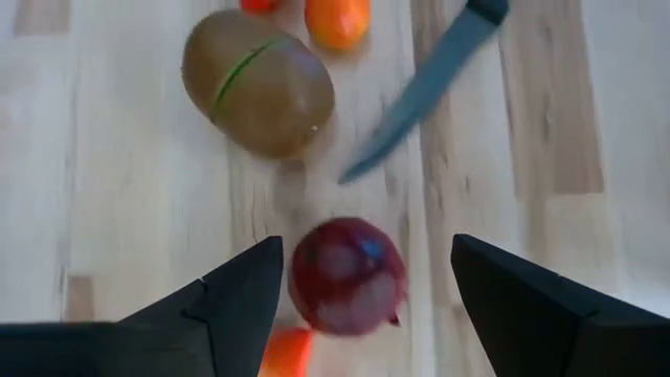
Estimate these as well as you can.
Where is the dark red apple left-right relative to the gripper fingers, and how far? 8 mm left
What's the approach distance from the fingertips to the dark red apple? approx. 17 mm
